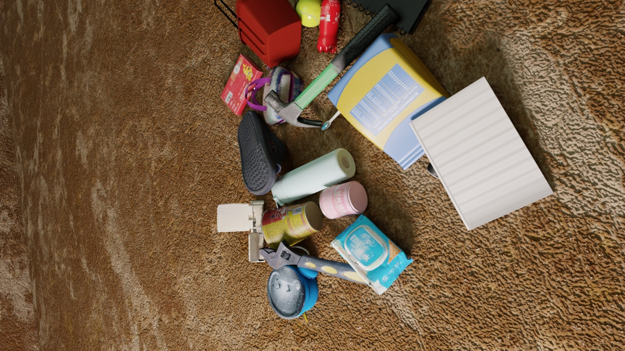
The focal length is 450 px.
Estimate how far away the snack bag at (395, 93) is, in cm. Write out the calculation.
Edges: (339, 80), (423, 155)
Physical size across the view ≈ 20.7 cm
Size in pixels = sqrt((423 - 339)^2 + (155 - 80)^2) = 113 px
Distance = focal length * physical size / size in pixels = 450 * 20.7 / 113 = 82.4 cm
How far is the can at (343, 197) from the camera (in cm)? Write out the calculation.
Edges: (319, 204), (367, 195)
Physical size across the view ≈ 9.9 cm
Size in pixels = sqrt((367 - 319)^2 + (204 - 195)^2) = 49 px
Distance = focal length * physical size / size in pixels = 450 * 9.9 / 49 = 90.9 cm
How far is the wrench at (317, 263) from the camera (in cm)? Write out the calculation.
Edges: (260, 254), (355, 271)
Physical size across the view ≈ 19.9 cm
Size in pixels = sqrt((355 - 260)^2 + (271 - 254)^2) = 97 px
Distance = focal length * physical size / size in pixels = 450 * 19.9 / 97 = 92.3 cm
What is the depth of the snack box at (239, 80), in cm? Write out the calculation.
Edges: (252, 62), (229, 108)
Physical size across the view ≈ 13.4 cm
Size in pixels = sqrt((252 - 229)^2 + (108 - 62)^2) = 51 px
Distance = focal length * physical size / size in pixels = 450 * 13.4 / 51 = 118.2 cm
